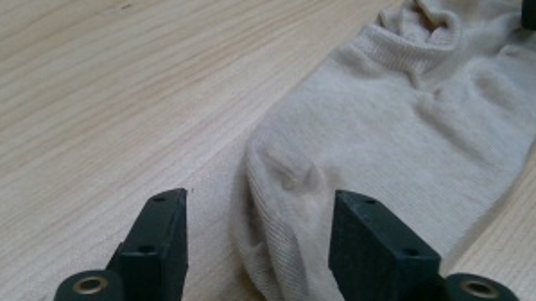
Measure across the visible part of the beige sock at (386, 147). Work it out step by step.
Actual span ≈ 9.1 cm
Edges: (314, 71), (470, 237)
Span in pixels = √((470 − 314)² + (237 − 71)²) = 228 px
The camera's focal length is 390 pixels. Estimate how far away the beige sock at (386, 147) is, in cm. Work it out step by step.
Depth = focal length × actual span / span in pixels = 390 × 9.1 / 228 = 15.6 cm
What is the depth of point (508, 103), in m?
0.170
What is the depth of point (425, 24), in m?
0.193
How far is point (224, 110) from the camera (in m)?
0.167
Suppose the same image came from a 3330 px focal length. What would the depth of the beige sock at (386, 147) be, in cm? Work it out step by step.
Depth = focal length × actual span / span in pixels = 3330 × 9.1 / 228 = 132.9 cm
